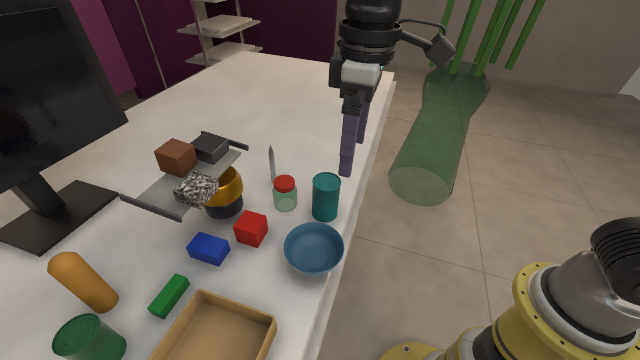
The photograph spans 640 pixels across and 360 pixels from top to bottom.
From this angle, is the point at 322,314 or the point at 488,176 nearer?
the point at 322,314

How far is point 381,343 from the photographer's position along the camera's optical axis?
1192 millimetres

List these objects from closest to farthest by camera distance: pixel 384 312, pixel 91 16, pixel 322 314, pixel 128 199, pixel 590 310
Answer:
pixel 590 310, pixel 128 199, pixel 322 314, pixel 384 312, pixel 91 16

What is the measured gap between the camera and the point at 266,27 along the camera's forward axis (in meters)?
3.110

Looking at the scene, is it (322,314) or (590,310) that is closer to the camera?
(590,310)

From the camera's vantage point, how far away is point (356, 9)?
0.886ft

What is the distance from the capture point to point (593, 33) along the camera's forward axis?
3.054m

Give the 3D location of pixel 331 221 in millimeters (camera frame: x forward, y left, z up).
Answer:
(738, -32, -114)

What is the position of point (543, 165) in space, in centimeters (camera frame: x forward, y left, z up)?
(224.3, -187.0, 12.1)

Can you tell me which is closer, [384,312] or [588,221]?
[384,312]

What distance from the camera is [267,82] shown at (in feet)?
4.749

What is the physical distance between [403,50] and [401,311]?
356.2 centimetres

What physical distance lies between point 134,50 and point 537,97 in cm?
457.0

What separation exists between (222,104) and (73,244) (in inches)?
30.92

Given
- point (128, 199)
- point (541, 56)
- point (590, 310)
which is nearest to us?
point (590, 310)

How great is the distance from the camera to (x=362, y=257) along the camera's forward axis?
151.7 cm

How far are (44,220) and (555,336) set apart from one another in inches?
43.90

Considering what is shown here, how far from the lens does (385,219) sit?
1.735 m

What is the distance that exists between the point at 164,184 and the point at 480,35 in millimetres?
4114

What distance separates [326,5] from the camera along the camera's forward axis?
9.119ft

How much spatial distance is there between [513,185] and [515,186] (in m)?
0.014

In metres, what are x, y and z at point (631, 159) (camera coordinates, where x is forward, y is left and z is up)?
(2.359, -2.740, 0.180)

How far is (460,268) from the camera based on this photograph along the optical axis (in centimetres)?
148.8
